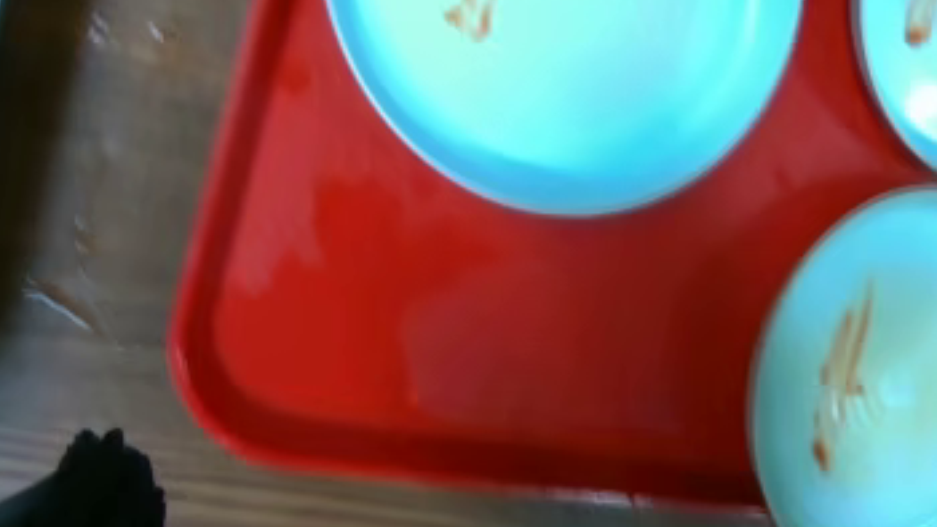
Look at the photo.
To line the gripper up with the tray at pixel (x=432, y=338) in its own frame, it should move 2.3 inches to the left and 4.9 inches down.
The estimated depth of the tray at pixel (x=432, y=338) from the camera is 12.9 inches.
